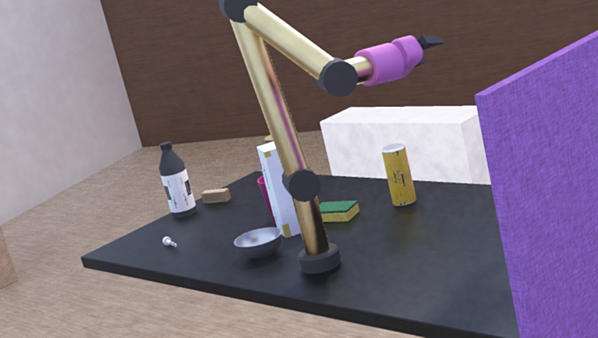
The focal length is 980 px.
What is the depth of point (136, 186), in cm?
623.7
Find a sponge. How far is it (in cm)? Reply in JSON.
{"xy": [338, 210], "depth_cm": 214.8}
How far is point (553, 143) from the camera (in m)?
1.45
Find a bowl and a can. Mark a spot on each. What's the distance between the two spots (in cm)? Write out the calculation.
Bowl: at (259, 242), depth ≈ 210.9 cm
Can: at (398, 174), depth ≈ 213.1 cm
Gap across the image ≈ 33.7 cm
Depth gap = 213.1 - 210.9 = 2.2 cm
Total distance = √(gap across the image² + depth gap²) = √(33.7² + 2.2²) = 33.8 cm
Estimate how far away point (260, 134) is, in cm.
677.8
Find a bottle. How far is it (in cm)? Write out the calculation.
Location: (175, 182)
Edge pixels: (165, 142), (185, 216)
Size in pixels = √((185 - 165)² + (216 - 142)²) = 77 px
Physical size ≈ 19.3 cm
Distance = focal length × physical size / size in pixels = 980 × 19.3 / 77 = 245.6 cm
